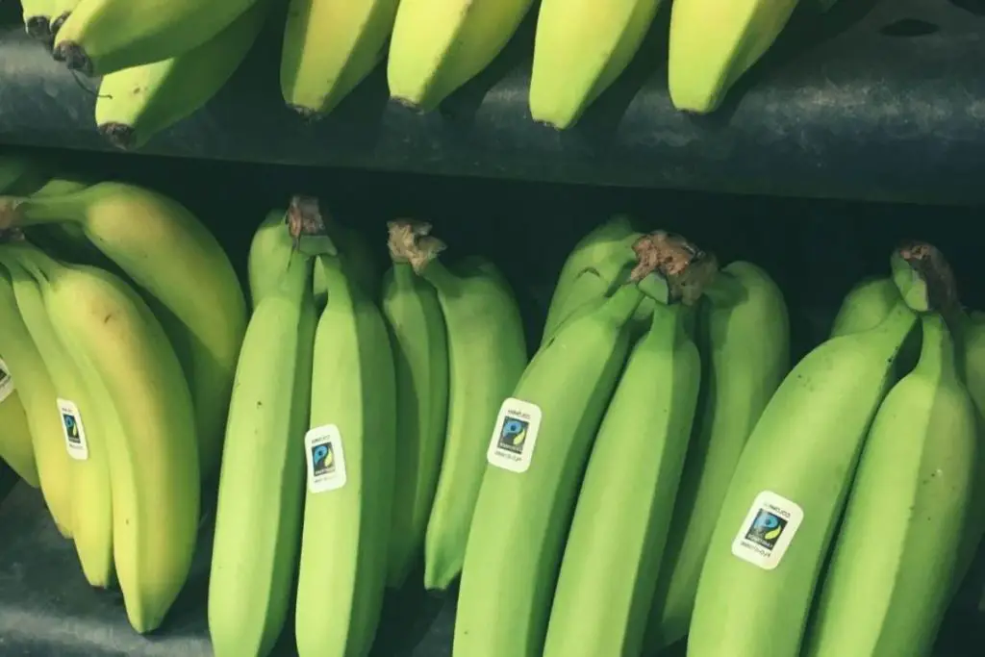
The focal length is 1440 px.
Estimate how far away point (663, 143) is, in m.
0.519
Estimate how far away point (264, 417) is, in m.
0.619
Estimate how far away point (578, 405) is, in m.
0.572
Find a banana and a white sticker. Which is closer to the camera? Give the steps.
Banana: at (719, 426), depth ≈ 59.0 cm
White sticker: at (768, 530), depth ≈ 53.5 cm
Depths: 53.5 < 59.0
Closer: white sticker
